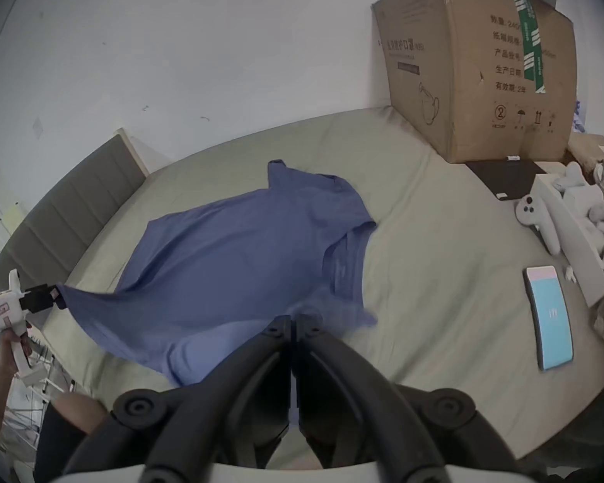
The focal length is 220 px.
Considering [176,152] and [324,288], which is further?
[176,152]

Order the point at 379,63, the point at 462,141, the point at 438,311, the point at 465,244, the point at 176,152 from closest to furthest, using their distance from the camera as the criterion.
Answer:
the point at 438,311, the point at 465,244, the point at 462,141, the point at 379,63, the point at 176,152

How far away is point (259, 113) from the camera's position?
955mm

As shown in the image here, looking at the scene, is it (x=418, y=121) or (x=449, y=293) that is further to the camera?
(x=418, y=121)

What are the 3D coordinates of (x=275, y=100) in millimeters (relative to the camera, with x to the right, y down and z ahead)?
(-122, -677, 905)

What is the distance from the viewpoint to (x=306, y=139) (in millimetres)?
756

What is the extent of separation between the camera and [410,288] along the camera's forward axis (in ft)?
0.952

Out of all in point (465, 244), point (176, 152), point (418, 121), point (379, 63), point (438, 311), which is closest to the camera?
point (438, 311)

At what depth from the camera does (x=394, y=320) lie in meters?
0.268

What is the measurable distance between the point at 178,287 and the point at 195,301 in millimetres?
69

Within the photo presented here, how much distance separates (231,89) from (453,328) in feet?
3.910

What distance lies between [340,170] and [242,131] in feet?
2.449

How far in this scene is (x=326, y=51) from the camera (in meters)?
0.720

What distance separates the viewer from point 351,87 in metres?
0.834

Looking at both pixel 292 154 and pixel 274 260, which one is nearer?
pixel 274 260

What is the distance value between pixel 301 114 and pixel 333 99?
0.566ft

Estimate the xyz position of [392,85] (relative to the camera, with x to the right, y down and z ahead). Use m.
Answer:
(0.404, -0.665, 0.742)

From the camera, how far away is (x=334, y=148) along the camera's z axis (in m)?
0.645

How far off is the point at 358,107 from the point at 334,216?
797 mm

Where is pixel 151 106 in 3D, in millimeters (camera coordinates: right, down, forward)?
(-849, -758, 886)

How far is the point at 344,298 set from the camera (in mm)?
309

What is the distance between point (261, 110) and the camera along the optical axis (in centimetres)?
94.4

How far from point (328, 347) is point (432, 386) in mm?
228
